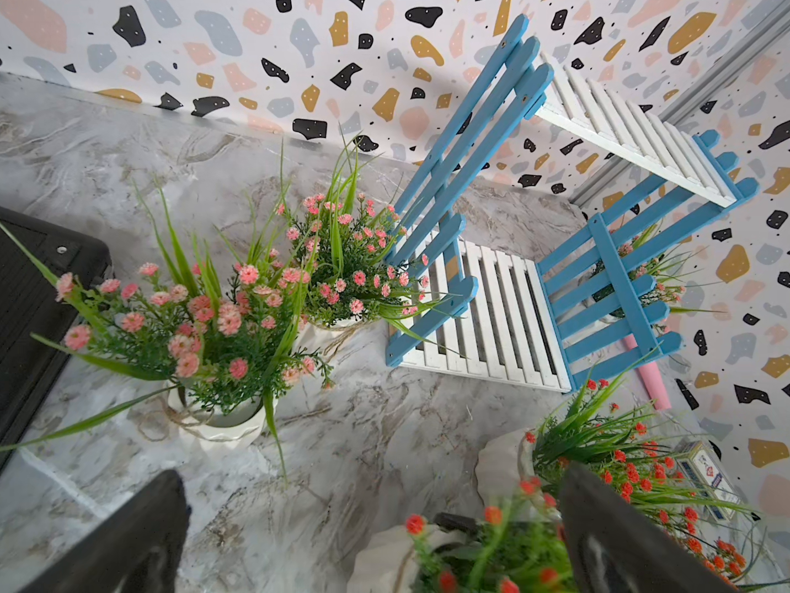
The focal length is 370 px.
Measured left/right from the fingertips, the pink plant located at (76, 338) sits 13.3 cm to the left.
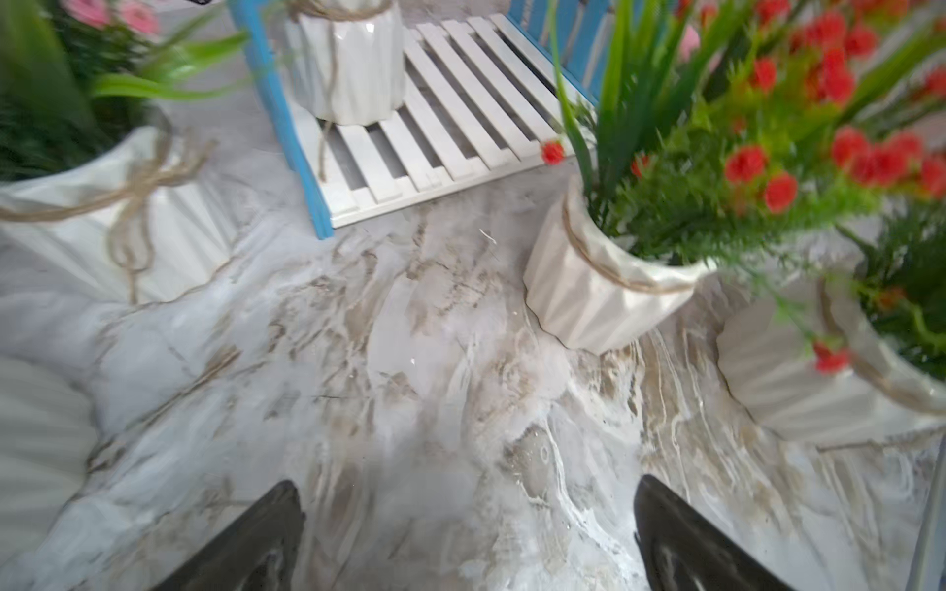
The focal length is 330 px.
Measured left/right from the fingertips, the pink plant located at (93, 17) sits 12.3 cm to the left.
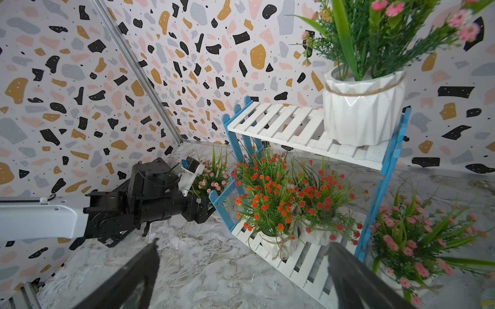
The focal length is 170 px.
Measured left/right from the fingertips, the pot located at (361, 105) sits 13.3 cm to the right.
